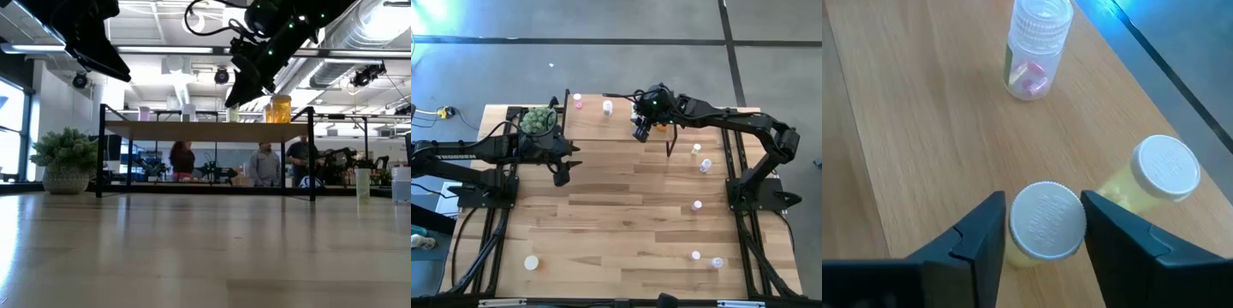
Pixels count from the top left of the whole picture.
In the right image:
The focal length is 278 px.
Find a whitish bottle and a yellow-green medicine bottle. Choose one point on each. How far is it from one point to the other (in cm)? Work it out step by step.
Whitish bottle: at (1036, 47), depth ≈ 15.2 cm
Yellow-green medicine bottle: at (1047, 220), depth ≈ 9.3 cm
Gap across the image ≈ 8.1 cm
Depth gap = 15.2 − 9.3 = 5.9 cm
Straight-line distance = √(gap across the image² + depth gap²) = √(8.1² + 5.9²) = 10.0 cm
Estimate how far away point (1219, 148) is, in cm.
145.6
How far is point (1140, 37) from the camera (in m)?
1.766
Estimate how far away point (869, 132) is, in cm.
16.3
